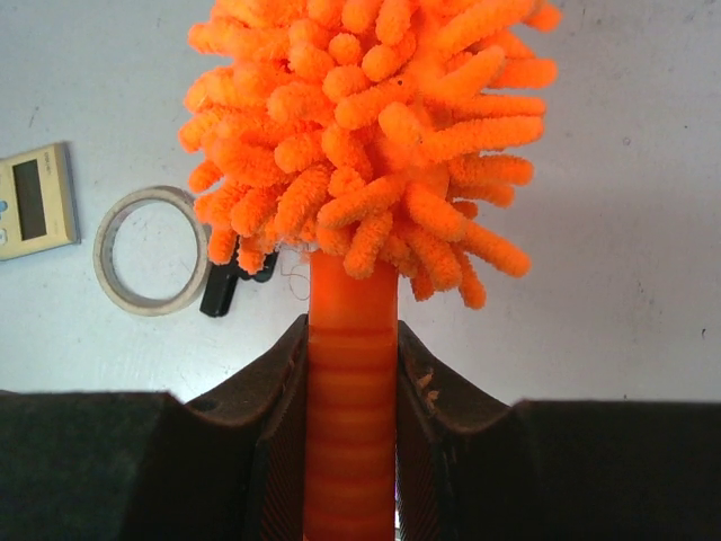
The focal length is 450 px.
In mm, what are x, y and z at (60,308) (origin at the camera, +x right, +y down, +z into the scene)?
(-231, 25, 341)

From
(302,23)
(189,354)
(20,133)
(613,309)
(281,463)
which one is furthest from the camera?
(20,133)

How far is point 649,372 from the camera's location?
264mm

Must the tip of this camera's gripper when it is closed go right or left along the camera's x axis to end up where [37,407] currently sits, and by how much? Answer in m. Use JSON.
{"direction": "left", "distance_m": 0.023}

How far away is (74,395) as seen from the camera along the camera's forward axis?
3.5 centimetres

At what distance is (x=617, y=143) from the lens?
273mm

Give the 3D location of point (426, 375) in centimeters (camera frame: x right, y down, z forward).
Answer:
(1.4, 2.1, 9.5)

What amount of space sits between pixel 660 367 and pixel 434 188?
0.239 metres

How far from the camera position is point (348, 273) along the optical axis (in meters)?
0.102

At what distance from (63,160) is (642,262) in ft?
1.350

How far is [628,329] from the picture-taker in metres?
0.267

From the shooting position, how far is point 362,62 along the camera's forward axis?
9.9cm

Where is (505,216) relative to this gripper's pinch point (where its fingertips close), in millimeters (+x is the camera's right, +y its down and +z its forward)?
(94, -54, 134)

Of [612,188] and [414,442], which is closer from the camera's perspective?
[414,442]

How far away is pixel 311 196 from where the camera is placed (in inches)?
3.87

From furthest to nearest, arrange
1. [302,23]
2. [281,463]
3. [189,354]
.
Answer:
[189,354]
[302,23]
[281,463]

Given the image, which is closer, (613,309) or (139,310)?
(613,309)

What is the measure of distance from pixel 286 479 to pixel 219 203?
0.205 feet

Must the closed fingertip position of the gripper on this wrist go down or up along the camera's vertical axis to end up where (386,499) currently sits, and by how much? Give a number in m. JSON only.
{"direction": "down", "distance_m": 0.038}

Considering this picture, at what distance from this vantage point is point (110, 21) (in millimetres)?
346

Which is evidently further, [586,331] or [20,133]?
[20,133]

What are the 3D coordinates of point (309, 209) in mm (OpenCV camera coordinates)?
(-11, -15, 99)

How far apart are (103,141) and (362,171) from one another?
0.322 m

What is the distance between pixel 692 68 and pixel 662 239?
0.345 feet

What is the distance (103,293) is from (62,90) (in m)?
0.166

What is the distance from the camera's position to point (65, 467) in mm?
31

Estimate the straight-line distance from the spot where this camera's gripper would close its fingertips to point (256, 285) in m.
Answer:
0.178
